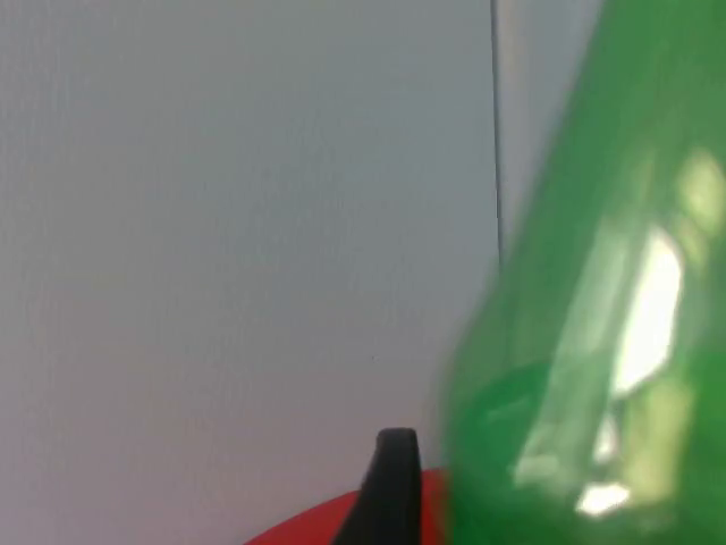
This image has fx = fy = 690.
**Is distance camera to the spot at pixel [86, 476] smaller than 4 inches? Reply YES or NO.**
NO

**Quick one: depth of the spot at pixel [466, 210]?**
10.9 inches

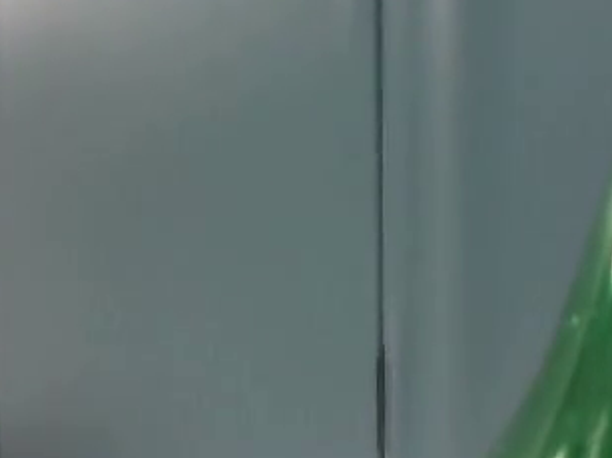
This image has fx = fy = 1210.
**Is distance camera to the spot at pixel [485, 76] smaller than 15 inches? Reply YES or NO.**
NO

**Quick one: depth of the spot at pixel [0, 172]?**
32.3 inches

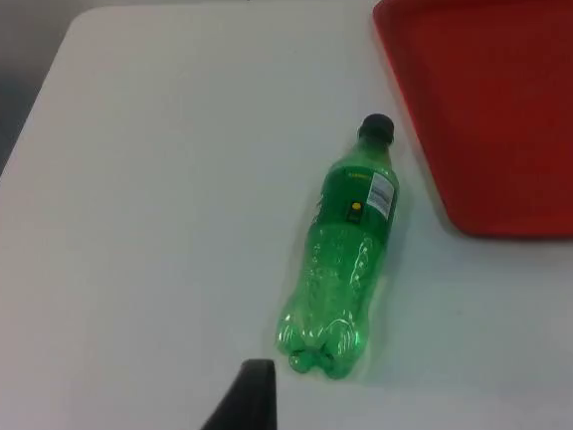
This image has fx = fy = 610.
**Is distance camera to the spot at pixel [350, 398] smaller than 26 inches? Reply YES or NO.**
YES

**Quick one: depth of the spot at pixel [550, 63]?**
24.9 inches

